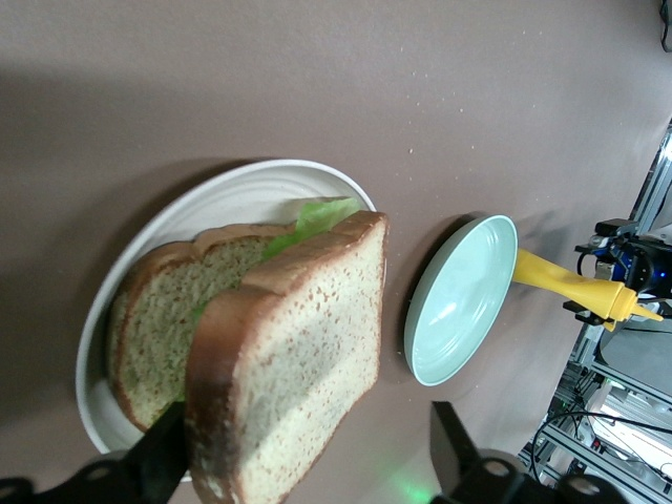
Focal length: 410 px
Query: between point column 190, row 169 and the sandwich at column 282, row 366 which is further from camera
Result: point column 190, row 169
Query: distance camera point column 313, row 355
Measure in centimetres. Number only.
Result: 16.9
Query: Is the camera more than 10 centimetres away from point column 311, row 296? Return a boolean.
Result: True
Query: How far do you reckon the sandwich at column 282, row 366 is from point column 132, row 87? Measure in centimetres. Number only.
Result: 13.0
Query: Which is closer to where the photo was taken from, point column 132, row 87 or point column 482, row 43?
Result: point column 132, row 87
